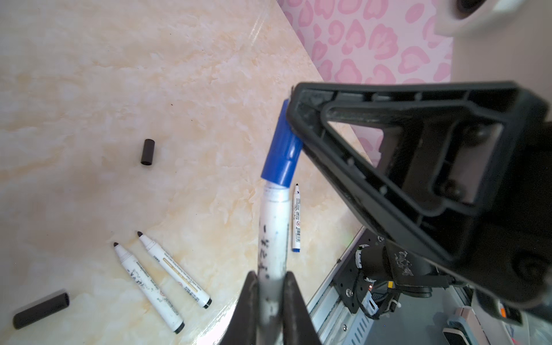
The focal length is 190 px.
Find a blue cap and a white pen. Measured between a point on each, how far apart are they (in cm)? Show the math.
Blue cap: pixel (286, 145), depth ≈ 8.1 cm
White pen: pixel (152, 291), depth ≈ 22.7 cm
Gap across the image ≈ 20.2 cm
Depth gap = 22.7 - 8.1 = 14.6 cm
Straight-line distance = √(gap across the image² + depth gap²) = √(20.2² + 14.6²) = 24.9 cm
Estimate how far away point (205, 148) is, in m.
0.334
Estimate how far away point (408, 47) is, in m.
0.495
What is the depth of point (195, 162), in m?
0.317
